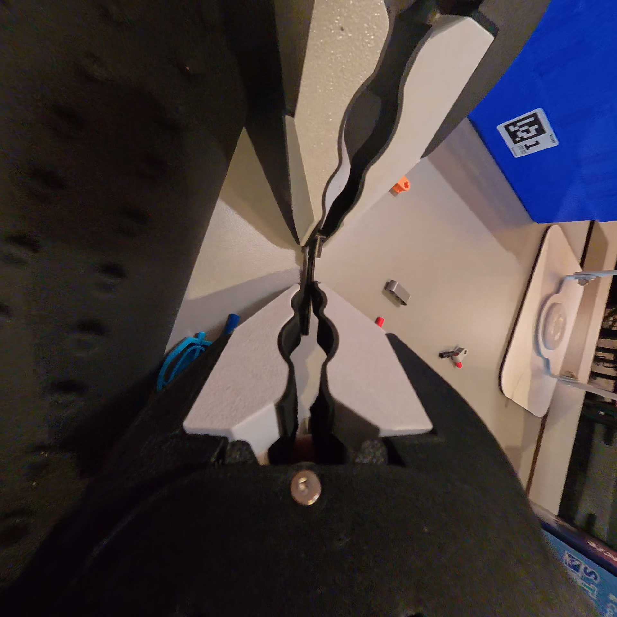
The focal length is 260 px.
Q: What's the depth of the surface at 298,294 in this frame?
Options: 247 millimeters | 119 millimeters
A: 119 millimeters
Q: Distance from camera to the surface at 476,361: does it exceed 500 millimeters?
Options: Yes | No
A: No
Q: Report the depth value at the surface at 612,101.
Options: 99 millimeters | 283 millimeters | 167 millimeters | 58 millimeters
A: 167 millimeters
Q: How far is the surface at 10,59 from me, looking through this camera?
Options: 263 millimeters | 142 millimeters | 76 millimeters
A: 76 millimeters
